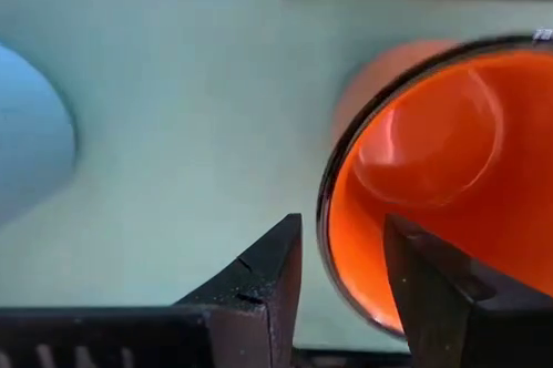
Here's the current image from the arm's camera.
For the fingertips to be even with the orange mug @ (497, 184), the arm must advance 7.5 cm.
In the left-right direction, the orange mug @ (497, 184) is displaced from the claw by 8.1 cm to the right.
